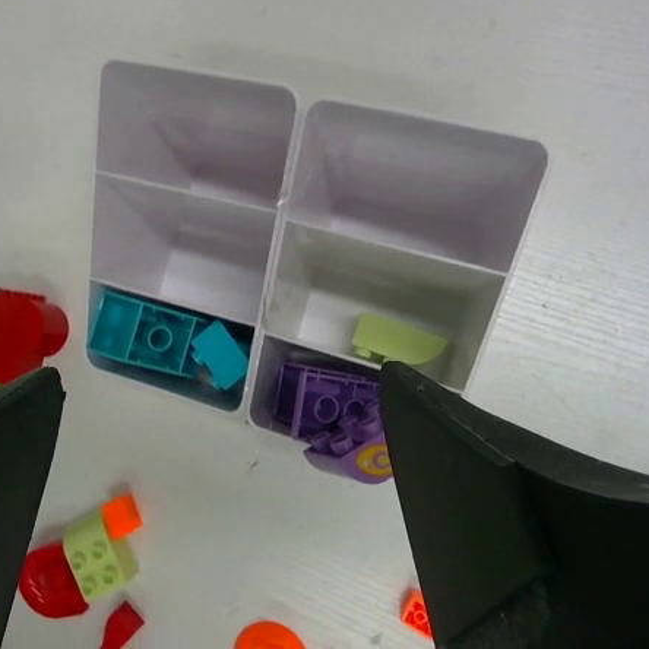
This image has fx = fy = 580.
Query: Measure the width of the lime green brick at (x=101, y=562) from the image.
[A] 4 centimetres
[B] 2 centimetres
Result: [A] 4 centimetres
Query: what depth is the red lego at (x=13, y=328) at
[A] 75 centimetres
[B] 152 centimetres
[C] 18 centimetres
[D] 37 centimetres
Result: [D] 37 centimetres
Query: Let me check the distance from the red lego at (x=13, y=328) to the lime green brick at (x=101, y=562).
[A] 16 centimetres
[B] 42 centimetres
[C] 26 centimetres
[D] 10 centimetres
Result: [A] 16 centimetres
